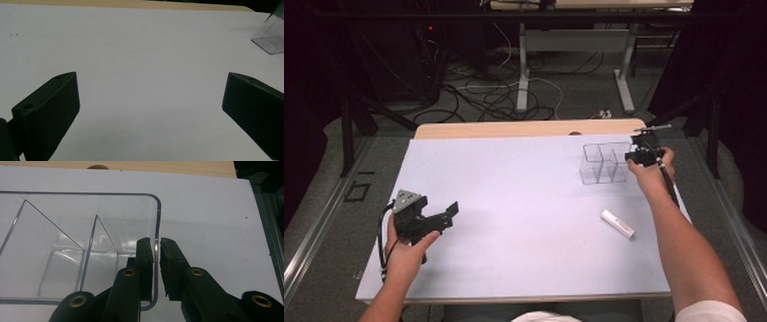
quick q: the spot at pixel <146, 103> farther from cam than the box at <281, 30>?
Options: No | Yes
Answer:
No
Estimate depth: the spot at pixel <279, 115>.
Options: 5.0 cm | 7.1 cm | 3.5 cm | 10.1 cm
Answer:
7.1 cm
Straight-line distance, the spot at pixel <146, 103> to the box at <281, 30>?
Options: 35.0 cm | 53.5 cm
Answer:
35.0 cm
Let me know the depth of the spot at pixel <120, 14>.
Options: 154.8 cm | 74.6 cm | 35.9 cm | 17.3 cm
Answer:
35.9 cm
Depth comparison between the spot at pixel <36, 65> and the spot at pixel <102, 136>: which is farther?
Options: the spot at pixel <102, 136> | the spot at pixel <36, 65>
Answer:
the spot at pixel <36, 65>
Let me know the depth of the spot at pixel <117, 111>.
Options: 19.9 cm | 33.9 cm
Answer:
19.9 cm
